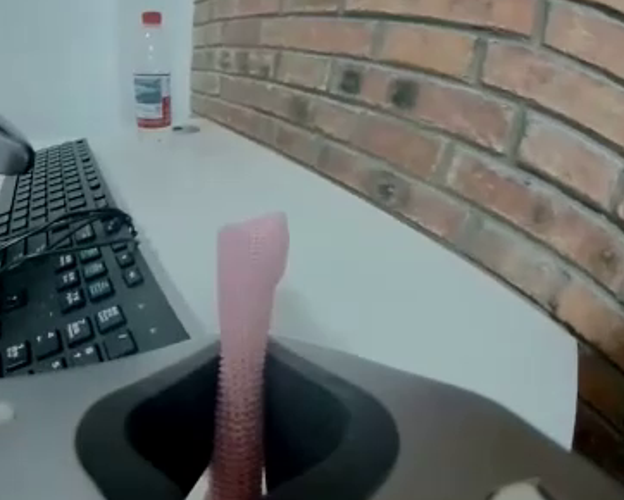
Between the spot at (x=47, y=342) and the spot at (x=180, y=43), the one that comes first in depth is the spot at (x=47, y=342).
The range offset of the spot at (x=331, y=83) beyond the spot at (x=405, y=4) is 0.106 m.
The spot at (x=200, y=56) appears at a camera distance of 0.494 m.
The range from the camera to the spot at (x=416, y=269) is 0.271 m.
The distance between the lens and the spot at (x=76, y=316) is 0.110 m.
